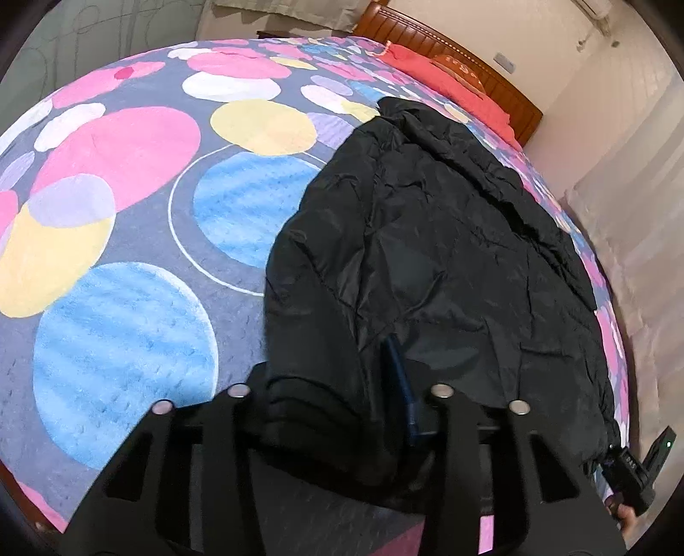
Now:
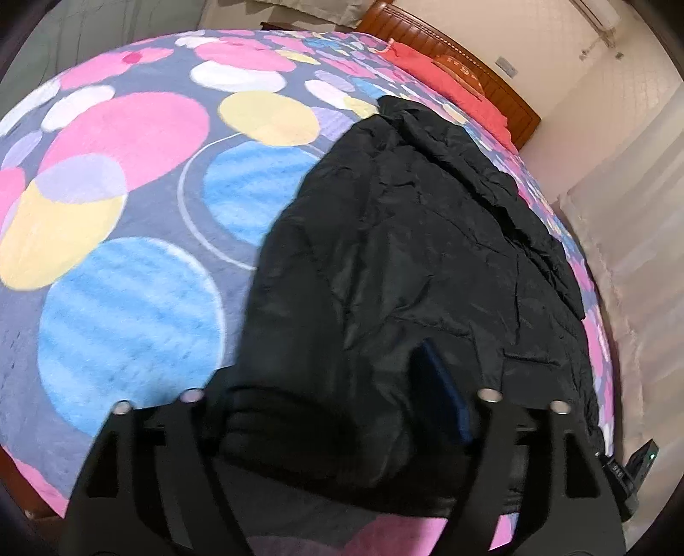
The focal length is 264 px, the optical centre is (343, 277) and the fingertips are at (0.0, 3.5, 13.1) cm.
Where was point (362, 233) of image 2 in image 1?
[367, 238]
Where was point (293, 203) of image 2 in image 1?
[295, 216]
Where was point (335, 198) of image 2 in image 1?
[337, 207]
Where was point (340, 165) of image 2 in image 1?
[341, 174]
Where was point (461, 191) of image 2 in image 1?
[467, 188]
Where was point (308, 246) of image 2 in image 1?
[310, 259]
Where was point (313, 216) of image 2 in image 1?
[315, 228]
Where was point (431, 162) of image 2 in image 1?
[437, 160]
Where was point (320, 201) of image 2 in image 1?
[321, 211]
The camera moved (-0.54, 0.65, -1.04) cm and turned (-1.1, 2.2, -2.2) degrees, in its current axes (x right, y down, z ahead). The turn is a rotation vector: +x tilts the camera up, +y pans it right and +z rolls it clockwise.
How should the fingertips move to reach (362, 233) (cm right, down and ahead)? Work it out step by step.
Match in image 1: (367, 238)
Lens distortion: small
Without the rotation = (367, 238) rotated by (1.1, -2.2, 2.2) degrees = (358, 234)
Parallax in x = 358 - 362 = -4 px, too small to triangulate
Depth ~ 16.9 cm
Right of the camera = (x - centre x) * depth / focal length = (362 - 343) * 16.9 / 264 = 1.2 cm
Down from the camera = (y - centre y) * depth / focal length = (233 - 277) * 16.9 / 264 = -2.8 cm
From the fingertips = (right, down, depth) - fingertips = (1.2, -2.8, 16.9) - (0.0, 3.5, 13.1) = (1.2, -6.3, 3.8) cm
Between the fingers? no
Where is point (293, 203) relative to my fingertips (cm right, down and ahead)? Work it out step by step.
Match in image 1: (295, 216)
Lens distortion: small
Without the rotation = (295, 216) rotated by (1.1, -2.2, 2.2) degrees = (287, 208)
Parallax in x = 287 - 293 = -6 px, too small to triangulate
Depth ~ 15.4 cm
Right of the camera ~ -3.0 cm
Down from the camera ~ -4.5 cm
From the fingertips = (right, down, depth) - fingertips = (-3.0, -4.5, 15.4) - (0.0, 3.5, 13.1) = (-3.0, -8.0, 2.3) cm
Between the fingers? no
